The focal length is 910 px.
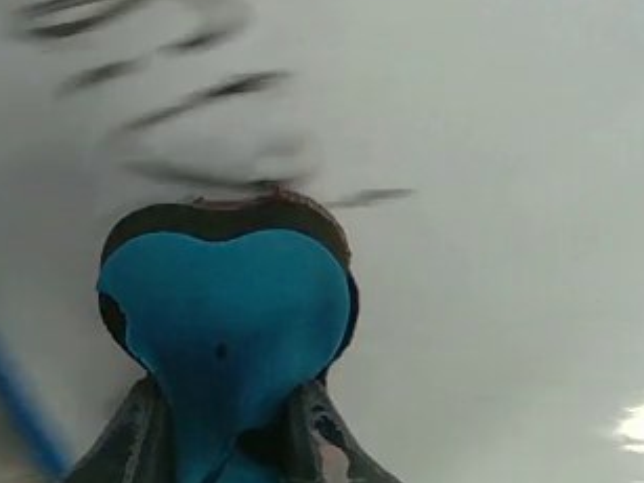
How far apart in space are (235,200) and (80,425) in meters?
0.06

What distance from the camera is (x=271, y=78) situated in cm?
14.0

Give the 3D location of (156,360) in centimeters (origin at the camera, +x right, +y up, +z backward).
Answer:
(-2.4, -1.7, -12.9)

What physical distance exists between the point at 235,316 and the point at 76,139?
40 millimetres

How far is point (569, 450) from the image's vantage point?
166 millimetres

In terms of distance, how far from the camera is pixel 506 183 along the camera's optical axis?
14.9 cm

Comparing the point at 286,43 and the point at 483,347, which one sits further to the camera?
the point at 483,347

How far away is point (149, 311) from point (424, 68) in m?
0.06

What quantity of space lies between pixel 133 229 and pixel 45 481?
0.296 ft

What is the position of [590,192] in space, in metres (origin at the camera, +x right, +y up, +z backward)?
(0.043, 0.008, -0.151)

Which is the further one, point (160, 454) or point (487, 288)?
point (487, 288)

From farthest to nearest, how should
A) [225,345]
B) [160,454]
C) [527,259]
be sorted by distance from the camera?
[527,259] → [225,345] → [160,454]

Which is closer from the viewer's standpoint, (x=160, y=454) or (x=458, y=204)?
(x=160, y=454)

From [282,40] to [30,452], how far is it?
0.354 ft

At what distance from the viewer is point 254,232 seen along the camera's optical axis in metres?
0.13

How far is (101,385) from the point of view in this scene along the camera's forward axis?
0.16 meters

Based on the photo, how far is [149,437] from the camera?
0.12 meters

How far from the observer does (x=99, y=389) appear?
0.16 m

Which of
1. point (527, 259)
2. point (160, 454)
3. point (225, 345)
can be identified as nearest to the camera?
point (160, 454)

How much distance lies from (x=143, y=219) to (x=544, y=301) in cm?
7.0

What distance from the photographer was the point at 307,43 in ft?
0.46

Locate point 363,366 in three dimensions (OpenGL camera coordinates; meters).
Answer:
(0.007, -0.022, -0.160)

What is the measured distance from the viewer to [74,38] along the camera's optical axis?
0.442 feet
